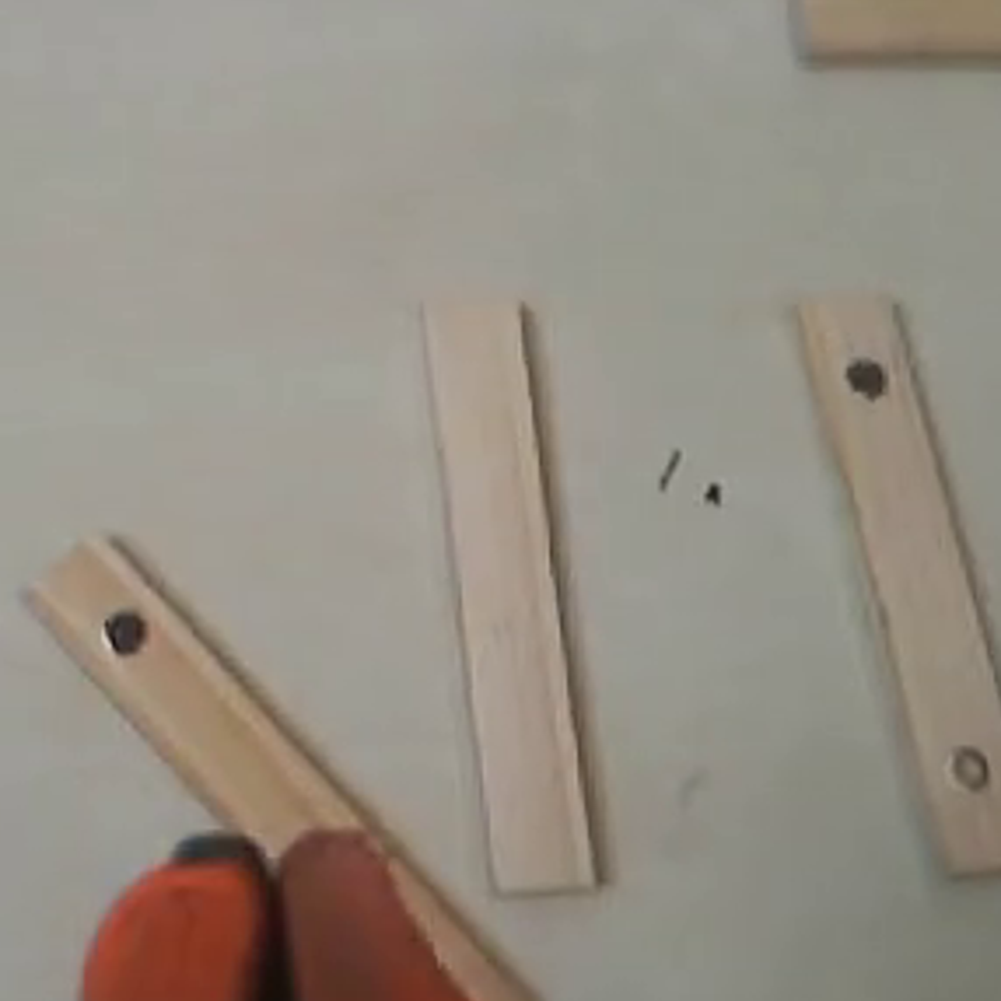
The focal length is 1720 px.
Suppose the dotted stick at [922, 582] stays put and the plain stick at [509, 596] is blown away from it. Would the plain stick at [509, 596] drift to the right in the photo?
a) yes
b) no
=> b)
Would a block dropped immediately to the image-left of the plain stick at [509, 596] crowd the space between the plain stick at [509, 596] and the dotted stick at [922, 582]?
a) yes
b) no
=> b)
